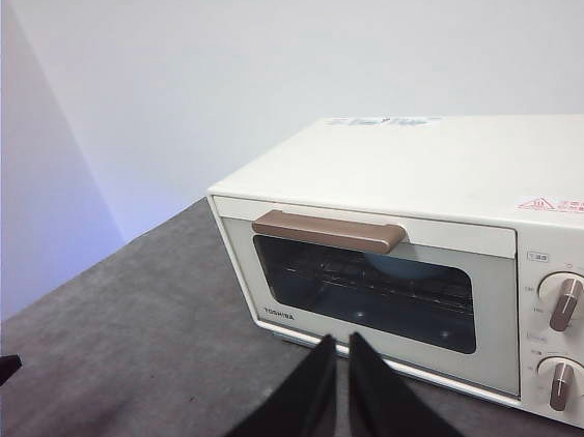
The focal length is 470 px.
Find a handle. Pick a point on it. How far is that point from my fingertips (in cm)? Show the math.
Where the fingertips would meet: at (343, 347), depth ~ 12.3 cm
Handle: at (369, 237), depth ~ 34.2 cm
Forward = object depth - fingertip depth = 34.2 - 12.3 = 21.9 cm
Right of the fingertips ~ 2.1 cm
Down from the fingertips ~ -2.8 cm
Straight-line distance = sqrt(forward**2 + right**2 + down**2) = sqrt(21.9**2 + 2.1**2 + (-2.8)**2) = 22.2 cm
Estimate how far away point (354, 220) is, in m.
0.37
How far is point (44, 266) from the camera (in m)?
1.13
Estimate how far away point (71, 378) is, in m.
0.57
